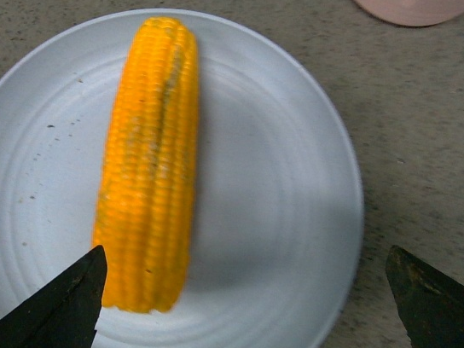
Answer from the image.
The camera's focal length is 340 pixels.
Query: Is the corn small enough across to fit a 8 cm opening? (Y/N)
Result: Y
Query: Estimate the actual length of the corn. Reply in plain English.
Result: Judging from the image, the corn is about 15.1 cm long.
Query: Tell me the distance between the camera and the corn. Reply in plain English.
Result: The picture puts the corn at a depth of 15.4 cm.
